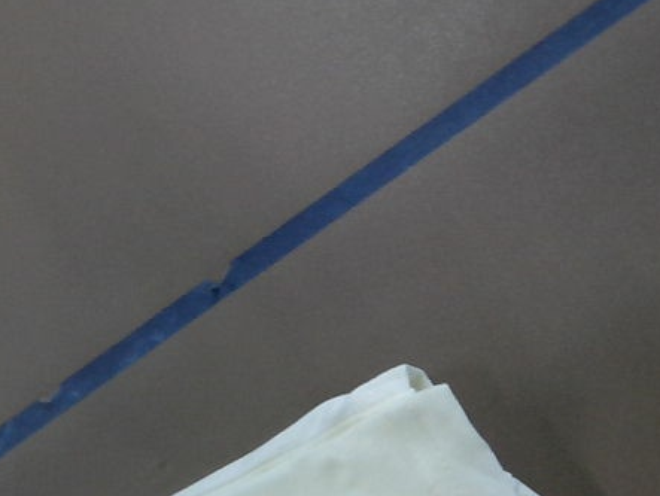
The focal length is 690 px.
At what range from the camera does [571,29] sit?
0.229 meters

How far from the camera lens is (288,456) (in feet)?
0.711

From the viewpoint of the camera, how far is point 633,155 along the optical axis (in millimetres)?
216

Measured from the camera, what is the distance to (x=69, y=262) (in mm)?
262

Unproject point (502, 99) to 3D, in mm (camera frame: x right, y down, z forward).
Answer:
(57, -49, 231)

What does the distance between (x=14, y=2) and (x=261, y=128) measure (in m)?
0.132

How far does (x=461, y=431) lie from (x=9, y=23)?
247 millimetres

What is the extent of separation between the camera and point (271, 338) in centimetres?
23.5

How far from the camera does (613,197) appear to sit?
0.215 metres

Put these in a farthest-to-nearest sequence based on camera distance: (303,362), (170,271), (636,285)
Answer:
(170,271), (303,362), (636,285)

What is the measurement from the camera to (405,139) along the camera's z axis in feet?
0.777

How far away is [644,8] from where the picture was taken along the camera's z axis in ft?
0.736

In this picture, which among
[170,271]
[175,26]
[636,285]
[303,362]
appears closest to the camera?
[636,285]

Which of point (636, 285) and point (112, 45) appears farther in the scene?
point (112, 45)

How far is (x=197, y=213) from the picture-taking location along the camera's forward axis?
25.2 cm

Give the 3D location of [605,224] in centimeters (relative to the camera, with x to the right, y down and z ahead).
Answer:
(8.5, -0.7, 21.4)

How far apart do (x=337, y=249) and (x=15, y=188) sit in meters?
0.137

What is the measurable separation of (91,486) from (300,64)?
6.64 inches

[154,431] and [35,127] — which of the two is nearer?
[154,431]

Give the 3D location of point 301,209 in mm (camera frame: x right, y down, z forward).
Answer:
(-10, -13, 242)

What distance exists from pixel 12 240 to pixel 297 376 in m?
0.130

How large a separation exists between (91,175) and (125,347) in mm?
70

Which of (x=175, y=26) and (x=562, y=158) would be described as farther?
(x=175, y=26)
